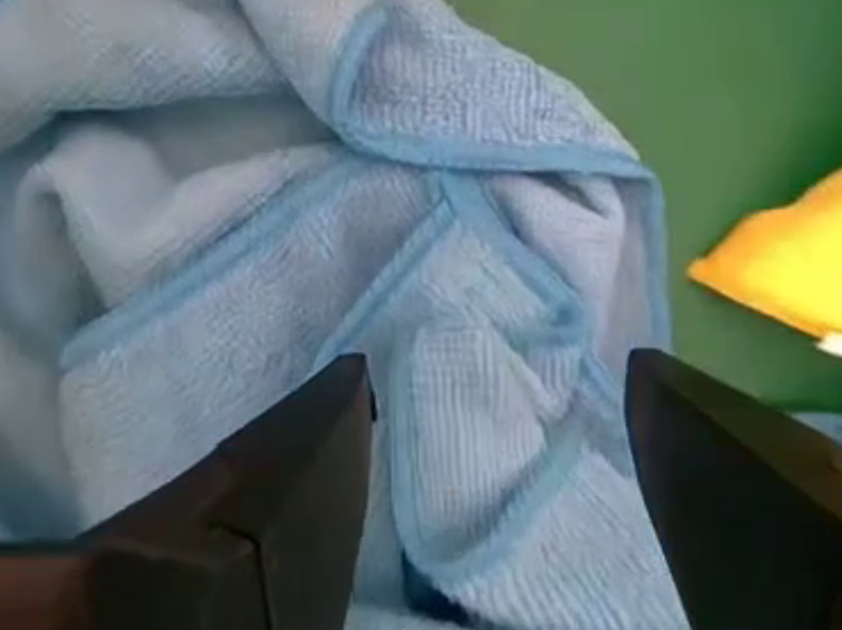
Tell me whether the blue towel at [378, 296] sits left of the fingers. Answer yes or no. yes
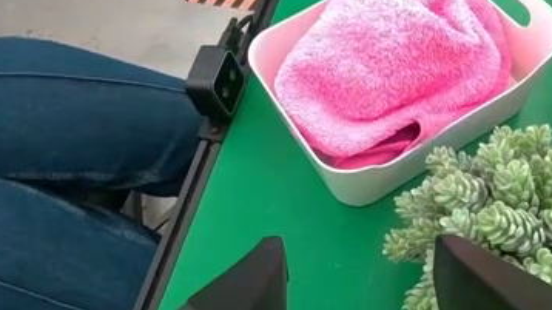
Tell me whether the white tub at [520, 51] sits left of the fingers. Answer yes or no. no
